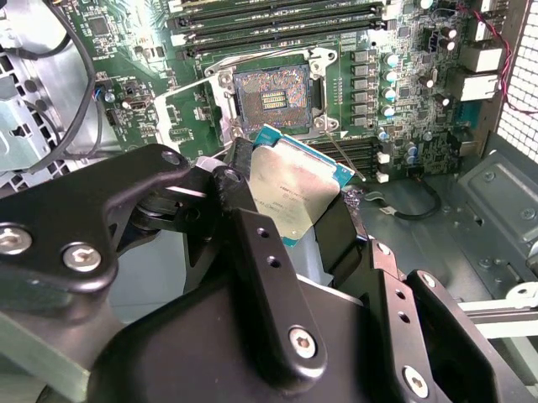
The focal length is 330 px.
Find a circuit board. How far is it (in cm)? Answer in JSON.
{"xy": [195, 73], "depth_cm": 26.2}
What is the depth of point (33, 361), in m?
0.054
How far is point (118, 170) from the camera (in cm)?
8.9
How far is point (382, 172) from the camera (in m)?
0.293
